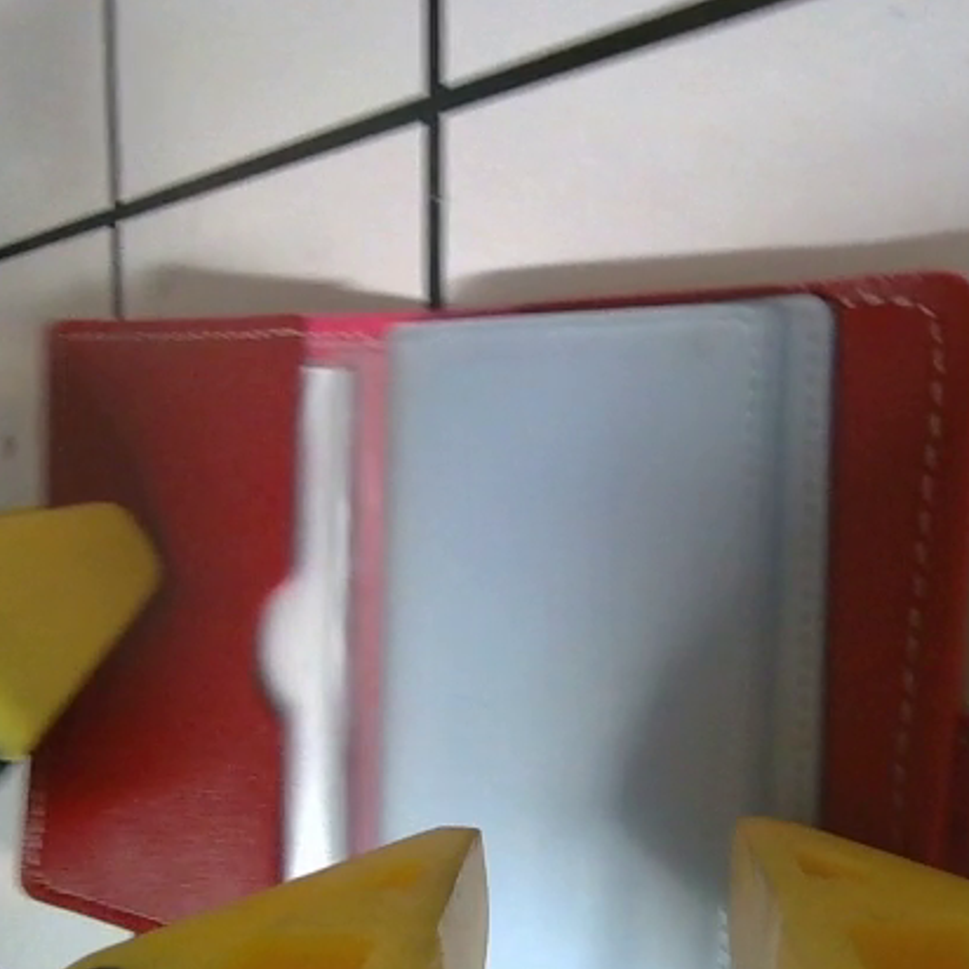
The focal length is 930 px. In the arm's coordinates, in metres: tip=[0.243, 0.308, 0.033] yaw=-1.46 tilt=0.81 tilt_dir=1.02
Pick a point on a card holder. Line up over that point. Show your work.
Card holder: pixel (904, 542)
Going straight down, the gripper lands at: (680, 837)
Error right in the picture ≈ 0.025 m
Error up in the picture ≈ 0.032 m
Picture right, in the arm's axes = (cos(yaw), sin(yaw)) = (cos(-1.46), sin(-1.46)) = (0.111, -0.994)
Picture up, in the arm's axes = (-sin(yaw), cos(yaw)) = (0.994, 0.111)
Move = error right × picture right + error up × picture up = 0.025 × (0.111, -0.994) + 0.032 × (0.994, 0.111) = (0.035, -0.021) m
Target = tip + move = (0.243, 0.308) + (0.035, -0.021) = (0.278, 0.287) m
Length of the move = √(0.035² + (-0.021)²) = 0.041 m
Lined up before the move (within 0.02 m)? 0.041 ≥ 0.02, so no
